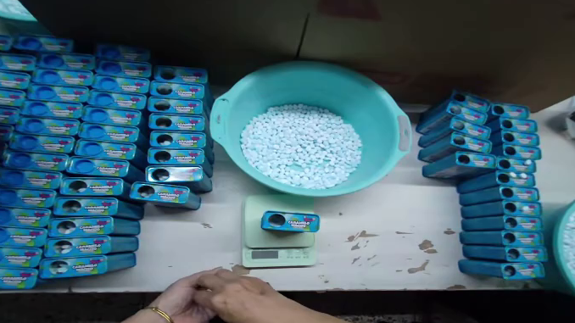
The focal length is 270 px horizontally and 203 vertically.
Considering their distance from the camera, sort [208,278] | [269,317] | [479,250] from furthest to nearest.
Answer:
[479,250] → [208,278] → [269,317]

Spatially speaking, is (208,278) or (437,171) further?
(437,171)

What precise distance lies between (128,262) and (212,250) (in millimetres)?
138

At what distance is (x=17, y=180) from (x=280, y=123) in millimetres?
441

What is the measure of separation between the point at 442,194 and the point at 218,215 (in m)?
0.477

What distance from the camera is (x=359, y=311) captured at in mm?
1091

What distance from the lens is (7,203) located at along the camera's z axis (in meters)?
0.381

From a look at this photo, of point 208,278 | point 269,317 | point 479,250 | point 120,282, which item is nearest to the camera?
point 269,317

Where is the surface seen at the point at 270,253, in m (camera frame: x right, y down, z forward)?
(-0.031, 0.219, 0.449)

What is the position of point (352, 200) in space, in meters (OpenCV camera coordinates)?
(0.133, 0.105, 0.535)

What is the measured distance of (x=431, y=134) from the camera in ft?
1.931

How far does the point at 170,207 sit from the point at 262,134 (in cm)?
25.9

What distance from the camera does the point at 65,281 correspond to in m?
0.409

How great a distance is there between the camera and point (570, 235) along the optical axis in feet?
1.474

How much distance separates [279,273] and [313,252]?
0.280 ft

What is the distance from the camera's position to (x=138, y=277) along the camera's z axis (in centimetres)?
43.2

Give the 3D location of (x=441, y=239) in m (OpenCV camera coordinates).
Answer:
(0.326, 0.217, 0.526)

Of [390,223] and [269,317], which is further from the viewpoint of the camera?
[390,223]

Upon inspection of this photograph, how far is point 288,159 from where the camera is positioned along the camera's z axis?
54.7cm

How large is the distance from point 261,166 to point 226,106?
0.144 metres

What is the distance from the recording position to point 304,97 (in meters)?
0.599

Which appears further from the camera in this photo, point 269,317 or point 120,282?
point 120,282

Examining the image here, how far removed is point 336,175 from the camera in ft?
1.792
